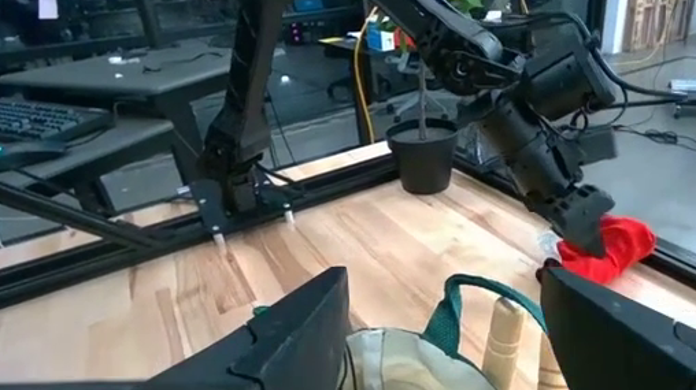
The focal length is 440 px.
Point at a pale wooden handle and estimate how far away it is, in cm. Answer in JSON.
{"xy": [507, 318], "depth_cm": 22.7}
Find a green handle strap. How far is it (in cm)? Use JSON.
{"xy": [440, 334], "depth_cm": 24.9}
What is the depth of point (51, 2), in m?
1.187
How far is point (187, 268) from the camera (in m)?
0.590
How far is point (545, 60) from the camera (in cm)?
41.9
